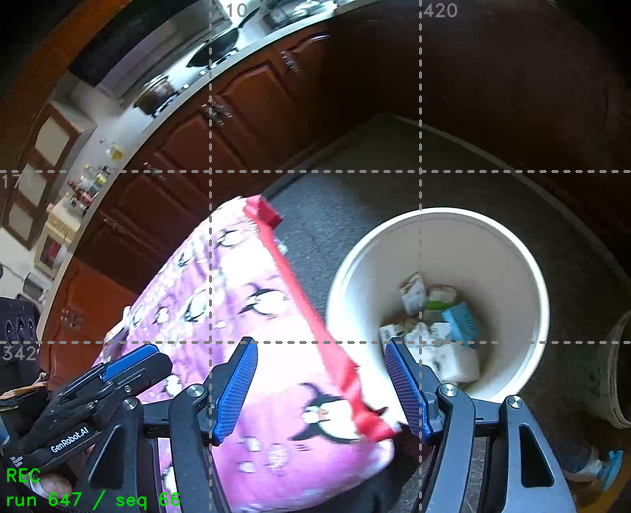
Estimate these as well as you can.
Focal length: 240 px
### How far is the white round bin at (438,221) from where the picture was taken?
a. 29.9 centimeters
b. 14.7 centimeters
a. 29.9 centimeters

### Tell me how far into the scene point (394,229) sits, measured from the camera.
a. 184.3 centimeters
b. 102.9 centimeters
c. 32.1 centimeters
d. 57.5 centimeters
c. 32.1 centimeters

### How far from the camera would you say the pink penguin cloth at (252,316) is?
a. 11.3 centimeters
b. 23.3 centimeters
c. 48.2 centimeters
b. 23.3 centimeters

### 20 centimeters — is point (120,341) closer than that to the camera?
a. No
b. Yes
a. No

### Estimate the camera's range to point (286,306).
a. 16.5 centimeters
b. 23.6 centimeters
b. 23.6 centimeters

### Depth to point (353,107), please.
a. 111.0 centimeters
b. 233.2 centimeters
a. 111.0 centimeters

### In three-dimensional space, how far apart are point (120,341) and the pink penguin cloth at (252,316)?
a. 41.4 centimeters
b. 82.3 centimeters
a. 41.4 centimeters

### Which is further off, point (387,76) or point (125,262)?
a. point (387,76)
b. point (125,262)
b. point (125,262)

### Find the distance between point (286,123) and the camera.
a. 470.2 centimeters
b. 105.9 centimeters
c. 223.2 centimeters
b. 105.9 centimeters

